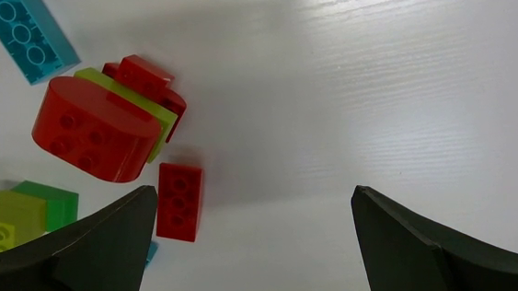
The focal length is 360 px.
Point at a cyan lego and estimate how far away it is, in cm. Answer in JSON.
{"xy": [12, 7], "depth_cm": 23.7}
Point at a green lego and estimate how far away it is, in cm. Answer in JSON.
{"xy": [166, 116], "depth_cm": 22.6}
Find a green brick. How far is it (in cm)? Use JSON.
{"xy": [0, 226], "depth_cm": 25.2}
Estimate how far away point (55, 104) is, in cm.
18.1
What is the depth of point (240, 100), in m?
0.268
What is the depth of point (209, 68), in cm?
26.1
